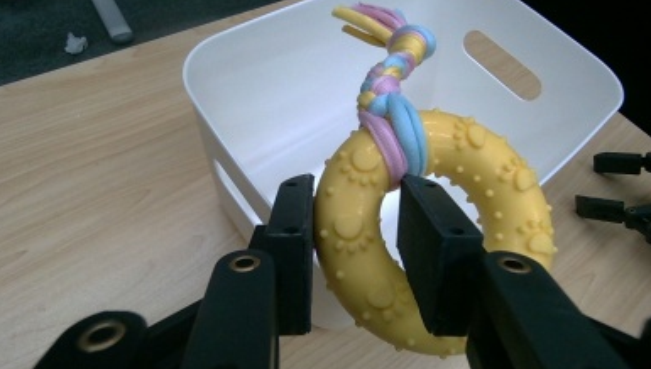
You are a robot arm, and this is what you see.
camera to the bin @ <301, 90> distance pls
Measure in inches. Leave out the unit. 12
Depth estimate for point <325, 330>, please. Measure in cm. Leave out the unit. 29
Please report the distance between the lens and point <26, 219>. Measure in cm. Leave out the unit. 29
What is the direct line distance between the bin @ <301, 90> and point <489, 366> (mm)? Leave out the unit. 278
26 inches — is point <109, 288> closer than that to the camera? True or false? True.
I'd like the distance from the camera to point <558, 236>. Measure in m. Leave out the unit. 0.36
